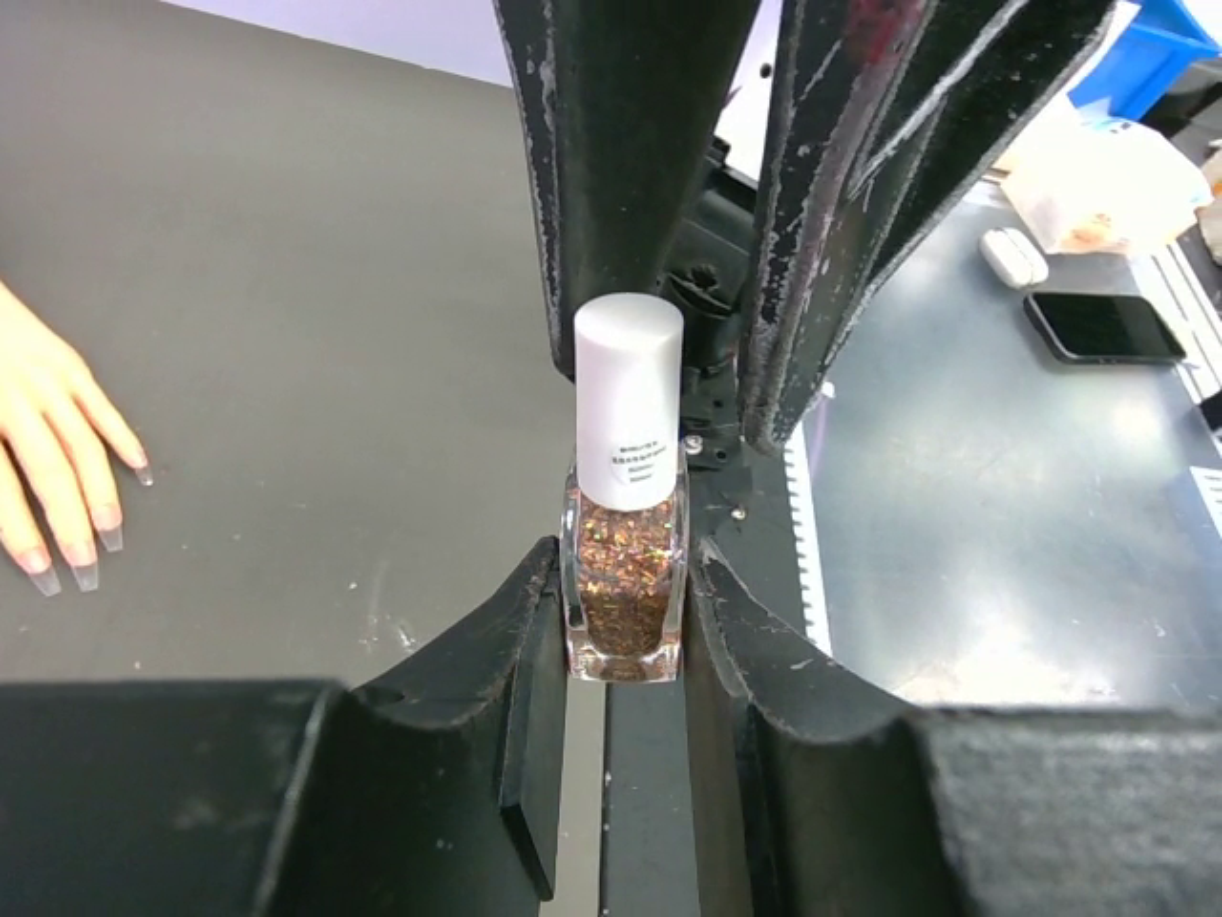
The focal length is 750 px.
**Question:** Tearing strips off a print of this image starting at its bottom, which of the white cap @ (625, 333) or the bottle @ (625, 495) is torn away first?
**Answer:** The bottle.

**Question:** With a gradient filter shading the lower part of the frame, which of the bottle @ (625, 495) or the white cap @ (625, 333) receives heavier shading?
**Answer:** The bottle.

